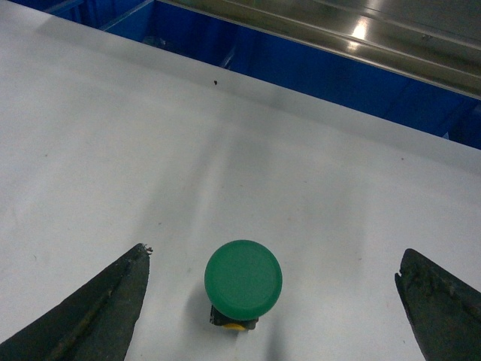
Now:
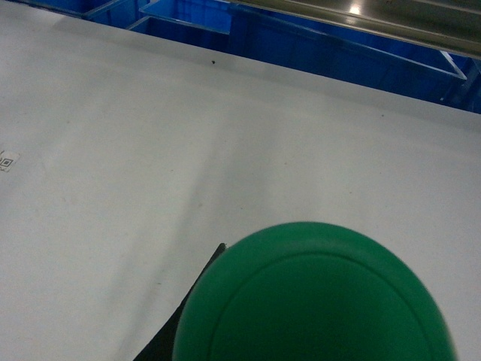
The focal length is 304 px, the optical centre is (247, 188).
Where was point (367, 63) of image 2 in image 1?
[386, 75]
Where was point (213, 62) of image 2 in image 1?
[216, 82]
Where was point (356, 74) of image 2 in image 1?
[373, 85]
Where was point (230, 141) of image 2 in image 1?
[228, 187]
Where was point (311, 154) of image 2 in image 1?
[318, 206]
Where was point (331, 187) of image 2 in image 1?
[339, 250]
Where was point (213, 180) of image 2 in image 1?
[206, 237]
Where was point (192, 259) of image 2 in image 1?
[175, 341]
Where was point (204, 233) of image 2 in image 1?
[191, 307]
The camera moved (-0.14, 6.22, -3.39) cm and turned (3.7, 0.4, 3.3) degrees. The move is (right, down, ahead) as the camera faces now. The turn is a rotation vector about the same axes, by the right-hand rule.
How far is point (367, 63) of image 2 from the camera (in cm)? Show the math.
In image 1: (386, 75)
Lens distortion: small
Corrected for the turn = (386, 75) rotated by (-3.7, -0.4, -3.3) degrees = (374, 90)
Shift in y = 90 - 63 = 27 px
Pixels from centre = 90 - 188 = -98 px
Depth = (focal length · move down - pixels from centre · move ahead) / shift = (304 · 6.22 - (-98) · (-3.39)) / 27 = (1890.88 - 332.22) / 27 = 1558.66 / 27 = 57.7 cm
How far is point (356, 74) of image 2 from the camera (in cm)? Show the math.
In image 1: (373, 85)
Lens distortion: small
Corrected for the turn = (373, 85) rotated by (-3.7, -0.4, -3.3) degrees = (363, 100)
Shift in y = 100 - 74 = 26 px
Pixels from centre = 100 - 188 = -88 px
Depth = (focal length · move down - pixels from centre · move ahead) / shift = (304 · 6.22 - (-88) · (-3.39)) / 26 = (1890.88 - 298.32) / 26 = 1592.56 / 26 = 61.3 cm
